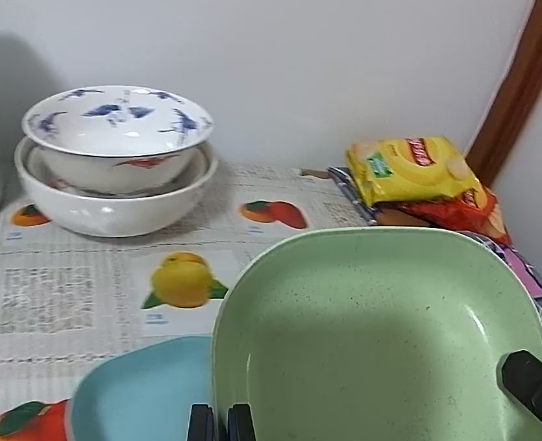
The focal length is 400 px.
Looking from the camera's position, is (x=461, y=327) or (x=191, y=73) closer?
(x=461, y=327)

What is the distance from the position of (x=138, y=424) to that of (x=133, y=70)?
15.18 inches

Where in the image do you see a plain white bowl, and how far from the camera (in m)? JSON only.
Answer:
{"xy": [114, 208], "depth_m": 0.299}

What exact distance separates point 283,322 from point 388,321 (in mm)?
49

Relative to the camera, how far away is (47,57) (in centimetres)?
37.6

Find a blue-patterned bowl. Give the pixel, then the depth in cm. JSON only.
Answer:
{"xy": [117, 137], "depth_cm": 42.5}

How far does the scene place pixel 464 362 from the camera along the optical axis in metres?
0.16

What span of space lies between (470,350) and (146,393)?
0.19 metres

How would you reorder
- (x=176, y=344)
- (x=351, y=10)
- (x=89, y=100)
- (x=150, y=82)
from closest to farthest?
1. (x=176, y=344)
2. (x=89, y=100)
3. (x=150, y=82)
4. (x=351, y=10)

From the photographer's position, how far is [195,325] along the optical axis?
0.30 meters

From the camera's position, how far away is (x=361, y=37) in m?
0.52

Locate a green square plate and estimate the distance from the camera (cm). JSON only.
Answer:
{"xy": [380, 377], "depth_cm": 15.0}

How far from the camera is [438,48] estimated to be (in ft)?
1.88

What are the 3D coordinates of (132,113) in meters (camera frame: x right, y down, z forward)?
(-0.152, -0.128, 0.428)

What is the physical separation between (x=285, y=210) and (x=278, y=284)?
1.092 feet

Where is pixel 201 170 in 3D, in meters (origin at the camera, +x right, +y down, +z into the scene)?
(-0.066, -0.050, 0.385)

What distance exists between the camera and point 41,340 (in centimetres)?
24.6

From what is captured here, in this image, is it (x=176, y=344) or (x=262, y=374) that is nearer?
(x=262, y=374)

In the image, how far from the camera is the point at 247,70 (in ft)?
1.61

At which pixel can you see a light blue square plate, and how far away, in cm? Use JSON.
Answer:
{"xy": [140, 416], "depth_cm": 21.6}

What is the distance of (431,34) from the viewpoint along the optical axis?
55.3 centimetres
